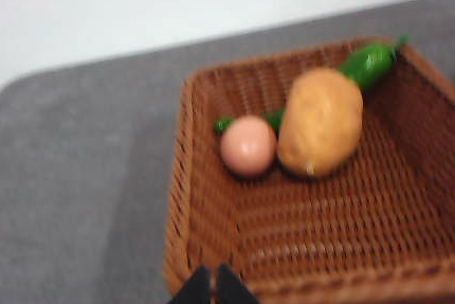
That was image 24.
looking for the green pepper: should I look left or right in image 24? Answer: right
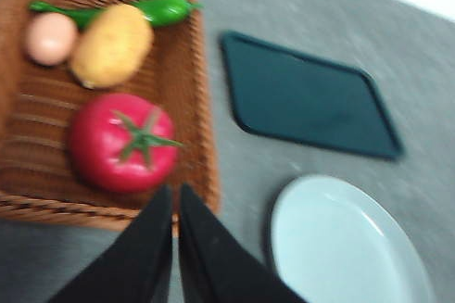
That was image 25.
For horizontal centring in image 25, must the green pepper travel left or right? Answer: right
